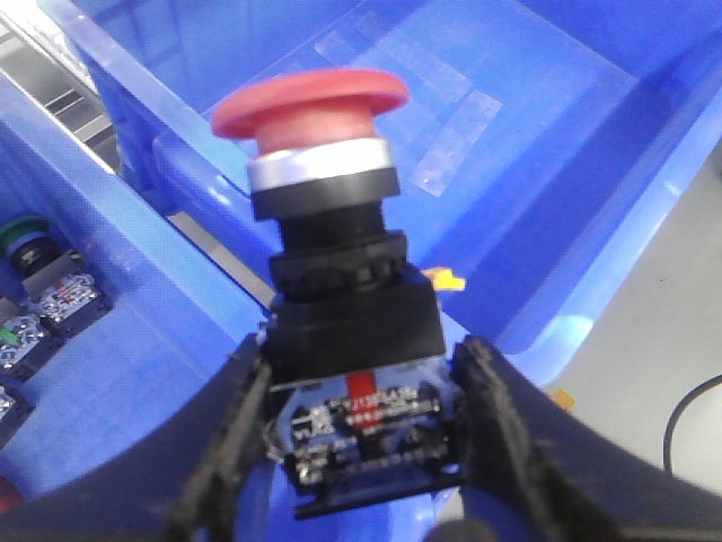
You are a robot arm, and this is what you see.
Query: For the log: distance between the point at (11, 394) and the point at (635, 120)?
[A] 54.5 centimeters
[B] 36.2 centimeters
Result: [A]
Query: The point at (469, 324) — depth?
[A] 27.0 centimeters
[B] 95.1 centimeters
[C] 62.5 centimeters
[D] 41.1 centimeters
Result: [D]
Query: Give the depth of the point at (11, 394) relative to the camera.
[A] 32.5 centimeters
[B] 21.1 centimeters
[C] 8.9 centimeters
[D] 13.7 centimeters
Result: [A]
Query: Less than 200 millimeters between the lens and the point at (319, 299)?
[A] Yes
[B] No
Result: [A]
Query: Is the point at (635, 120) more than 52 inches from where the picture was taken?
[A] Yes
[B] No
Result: [B]
